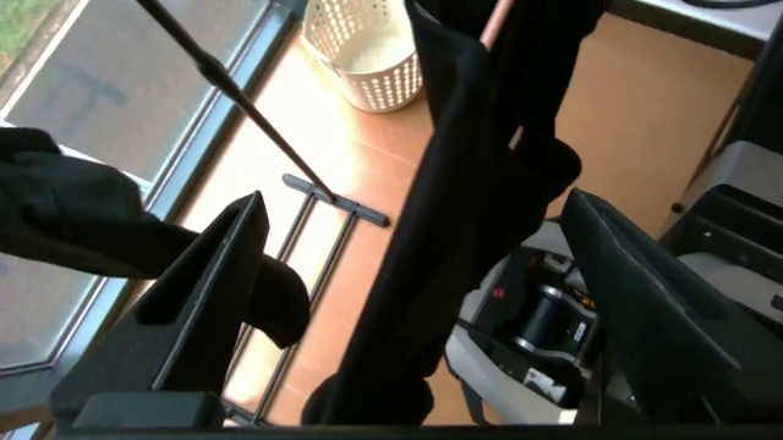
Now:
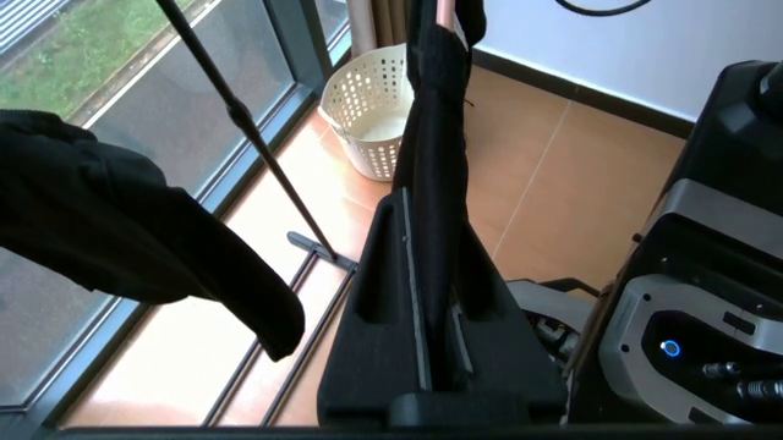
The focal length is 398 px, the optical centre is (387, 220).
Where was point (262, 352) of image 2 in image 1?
hidden
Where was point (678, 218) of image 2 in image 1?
[729, 190]
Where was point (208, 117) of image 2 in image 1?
[178, 54]
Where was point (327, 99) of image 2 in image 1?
[309, 24]
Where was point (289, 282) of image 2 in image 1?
[289, 227]
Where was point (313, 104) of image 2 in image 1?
[295, 25]
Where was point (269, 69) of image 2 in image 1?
out of view
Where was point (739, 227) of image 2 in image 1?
out of view
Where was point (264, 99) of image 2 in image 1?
[239, 25]
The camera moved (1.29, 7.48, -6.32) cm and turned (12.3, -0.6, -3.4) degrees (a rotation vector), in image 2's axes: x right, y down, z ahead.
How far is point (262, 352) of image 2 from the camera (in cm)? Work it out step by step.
Same point in image 1: hidden, so can't triangulate
Estimated depth ≈ 130.7 cm
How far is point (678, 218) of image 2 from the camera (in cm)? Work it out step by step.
Same point in image 1: (729, 190)
Lens distortion: small
With the camera's turn undone = (729, 190) rotated by (-12.3, 0.6, 3.4) degrees = (739, 297)
Disparity in y = 297 − 218 = 79 px
Pixels from centre = 297 − 220 = 77 px
Depth = (focal length × move down − pixels from centre × move ahead) ÷ disparity = (398 × 7.48 − 77 × (-6.32)) ÷ 79 = (2977.04 − (-486.64)) ÷ 79 = 3463.68 ÷ 79 = 43.8 cm
